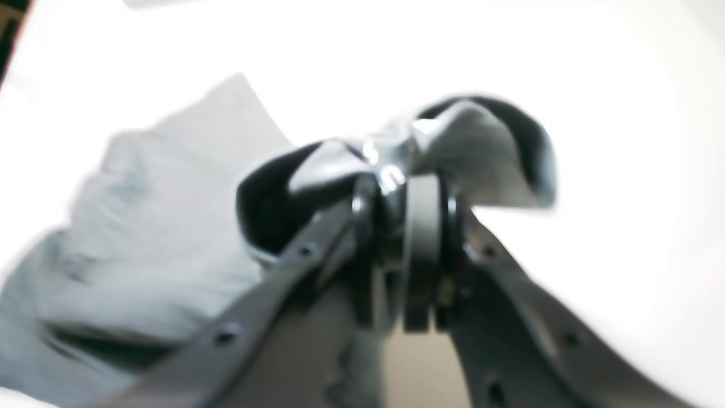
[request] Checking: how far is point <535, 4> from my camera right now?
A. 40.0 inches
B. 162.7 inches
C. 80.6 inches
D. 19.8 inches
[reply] D.
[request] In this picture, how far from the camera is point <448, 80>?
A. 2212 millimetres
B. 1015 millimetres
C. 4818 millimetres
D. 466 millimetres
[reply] D.
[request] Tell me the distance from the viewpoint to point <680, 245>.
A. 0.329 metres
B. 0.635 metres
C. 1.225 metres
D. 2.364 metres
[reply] A.
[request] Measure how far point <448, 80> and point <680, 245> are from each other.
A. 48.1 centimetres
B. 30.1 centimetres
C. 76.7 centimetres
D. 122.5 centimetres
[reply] B.
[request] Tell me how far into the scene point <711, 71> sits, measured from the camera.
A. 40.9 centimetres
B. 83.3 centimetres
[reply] A.
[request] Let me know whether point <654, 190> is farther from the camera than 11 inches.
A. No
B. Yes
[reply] B.
